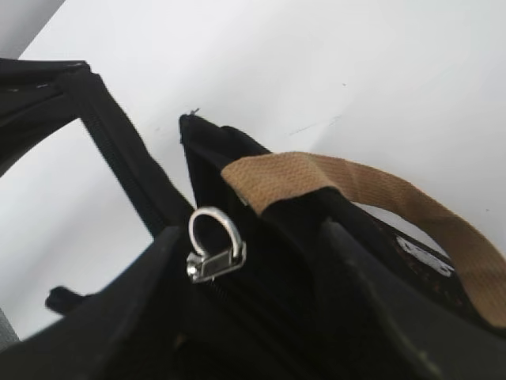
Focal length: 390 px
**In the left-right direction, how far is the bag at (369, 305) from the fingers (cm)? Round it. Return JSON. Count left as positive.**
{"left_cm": -2}

